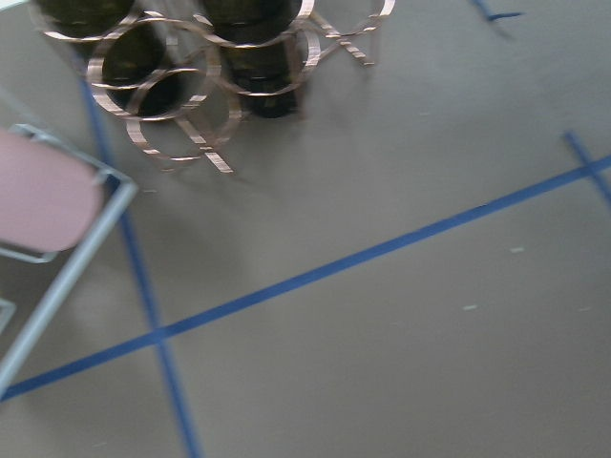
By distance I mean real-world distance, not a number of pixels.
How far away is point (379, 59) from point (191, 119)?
0.193m

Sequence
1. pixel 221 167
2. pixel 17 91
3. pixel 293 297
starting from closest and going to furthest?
1. pixel 293 297
2. pixel 221 167
3. pixel 17 91

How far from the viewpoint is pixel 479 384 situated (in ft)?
1.125

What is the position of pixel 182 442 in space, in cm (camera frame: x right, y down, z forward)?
(-9.7, 16.5, 34.8)

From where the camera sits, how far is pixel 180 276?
38.6 cm

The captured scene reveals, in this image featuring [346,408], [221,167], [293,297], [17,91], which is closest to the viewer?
[346,408]

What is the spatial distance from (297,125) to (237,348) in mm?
210

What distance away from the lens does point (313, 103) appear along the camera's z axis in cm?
42.6

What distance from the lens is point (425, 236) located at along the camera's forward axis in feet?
1.248

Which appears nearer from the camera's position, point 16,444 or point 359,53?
point 16,444

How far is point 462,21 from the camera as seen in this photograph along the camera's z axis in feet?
1.449

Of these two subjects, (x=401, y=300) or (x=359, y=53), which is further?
(x=359, y=53)

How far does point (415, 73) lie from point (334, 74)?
0.256 feet

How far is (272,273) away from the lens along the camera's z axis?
38.1 centimetres

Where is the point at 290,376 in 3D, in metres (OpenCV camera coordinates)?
(-0.012, 0.116, 0.355)

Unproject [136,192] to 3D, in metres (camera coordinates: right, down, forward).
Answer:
(-0.158, -0.037, 0.412)

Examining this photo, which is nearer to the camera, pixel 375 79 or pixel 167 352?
pixel 167 352

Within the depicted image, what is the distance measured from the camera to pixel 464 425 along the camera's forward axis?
33.6cm

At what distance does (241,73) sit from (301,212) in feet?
0.427

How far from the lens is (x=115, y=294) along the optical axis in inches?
15.21

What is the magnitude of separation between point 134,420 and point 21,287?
0.158m

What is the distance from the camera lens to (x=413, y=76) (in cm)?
42.7

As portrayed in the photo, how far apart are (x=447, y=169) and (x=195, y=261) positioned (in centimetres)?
23.8
